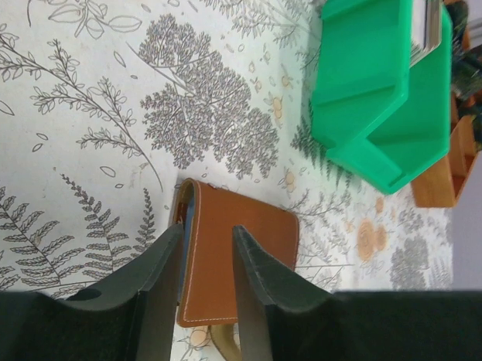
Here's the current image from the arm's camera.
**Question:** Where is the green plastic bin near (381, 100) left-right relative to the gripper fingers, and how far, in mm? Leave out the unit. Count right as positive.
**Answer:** 126

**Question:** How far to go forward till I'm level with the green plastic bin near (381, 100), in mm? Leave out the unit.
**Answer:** 125

